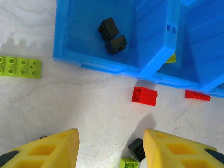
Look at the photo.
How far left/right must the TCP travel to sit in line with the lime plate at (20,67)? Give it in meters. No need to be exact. 0.14 m to the left
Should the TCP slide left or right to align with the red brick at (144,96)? right
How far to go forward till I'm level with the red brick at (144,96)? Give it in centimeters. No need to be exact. approx. 16 cm
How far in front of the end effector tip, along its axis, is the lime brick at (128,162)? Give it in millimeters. approx. 100 mm
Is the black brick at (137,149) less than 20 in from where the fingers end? yes
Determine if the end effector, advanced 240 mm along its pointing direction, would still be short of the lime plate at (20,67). no
